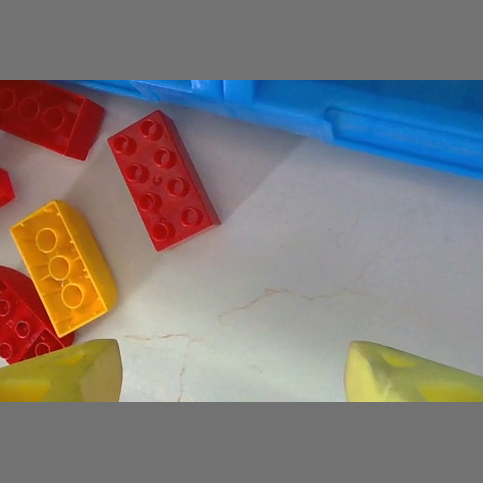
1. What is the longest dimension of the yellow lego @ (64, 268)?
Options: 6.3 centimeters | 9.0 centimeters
6.3 centimeters
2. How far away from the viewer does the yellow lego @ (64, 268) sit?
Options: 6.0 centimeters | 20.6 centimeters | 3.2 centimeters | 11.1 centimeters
20.6 centimeters
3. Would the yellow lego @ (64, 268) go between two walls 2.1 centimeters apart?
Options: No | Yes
No
